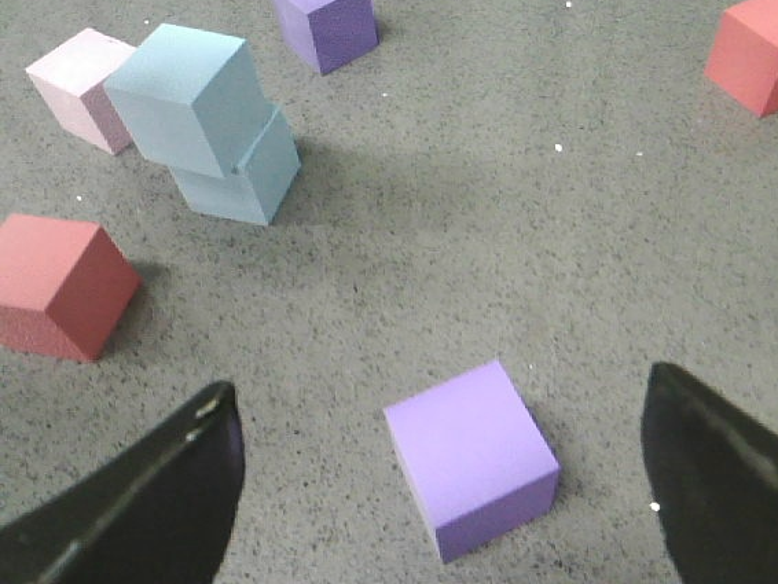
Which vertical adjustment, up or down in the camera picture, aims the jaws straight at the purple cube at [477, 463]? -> Down
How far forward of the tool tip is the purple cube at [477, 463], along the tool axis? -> About 14.8 cm
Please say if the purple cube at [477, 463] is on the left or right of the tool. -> Right
